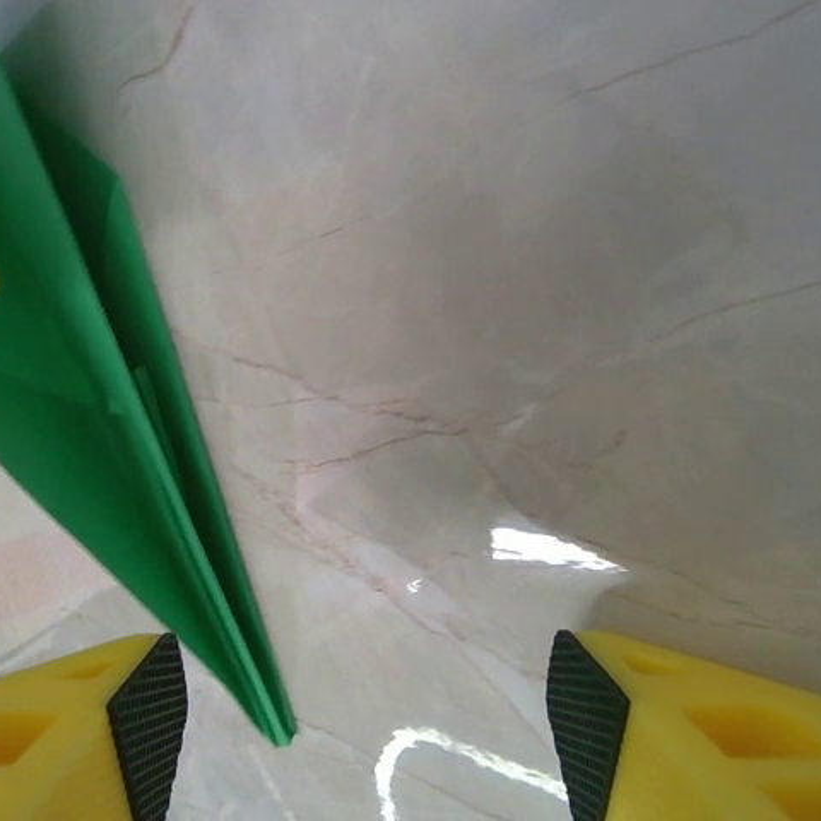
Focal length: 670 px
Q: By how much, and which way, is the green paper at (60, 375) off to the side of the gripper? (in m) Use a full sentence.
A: Compared with the fingertips, the green paper at (60, 375) sits off to the side by 0.07 m to the left.
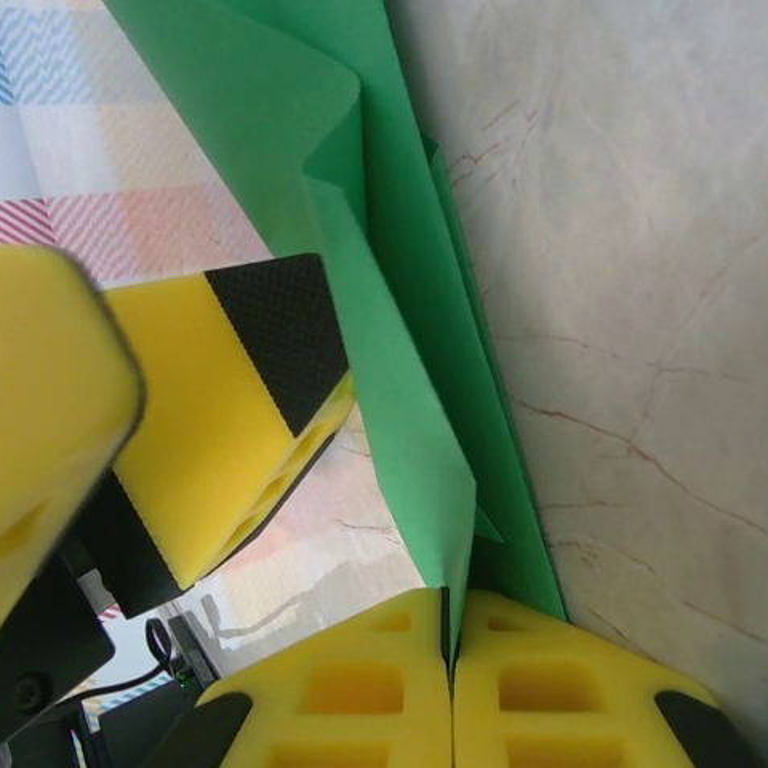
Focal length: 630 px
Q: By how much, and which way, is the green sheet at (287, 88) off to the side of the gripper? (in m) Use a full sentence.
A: Compared with the fingertips, the green sheet at (287, 88) sits off to the side by 0.02 m to the left.
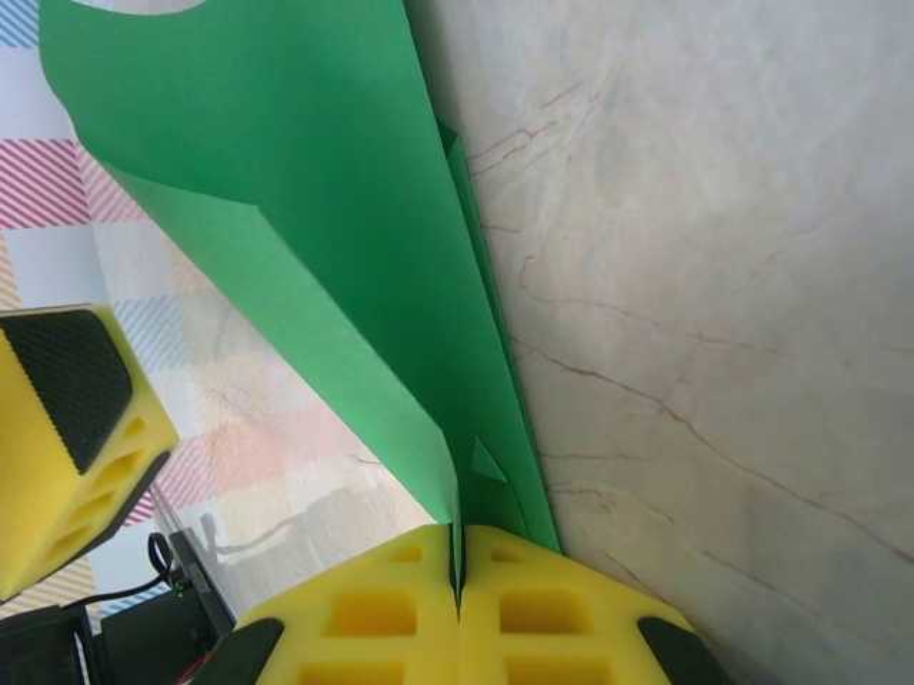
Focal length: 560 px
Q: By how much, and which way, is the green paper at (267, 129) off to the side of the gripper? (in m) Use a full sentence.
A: Compared with the fingertips, the green paper at (267, 129) sits off to the side by 0.03 m to the left.
